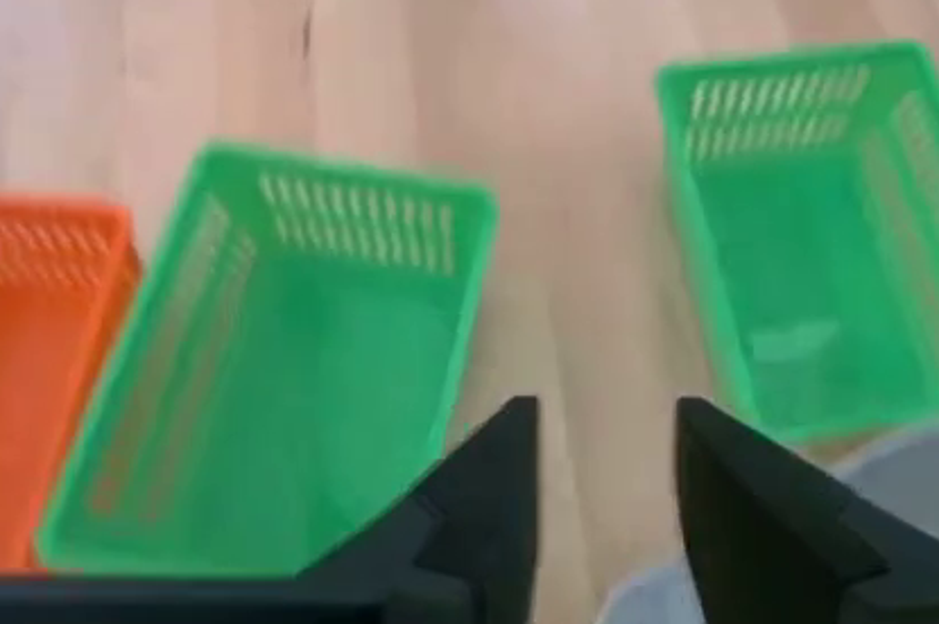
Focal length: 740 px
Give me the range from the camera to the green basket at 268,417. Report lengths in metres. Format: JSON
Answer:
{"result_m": 0.289}
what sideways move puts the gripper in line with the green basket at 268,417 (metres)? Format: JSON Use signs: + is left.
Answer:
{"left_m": 0.116}
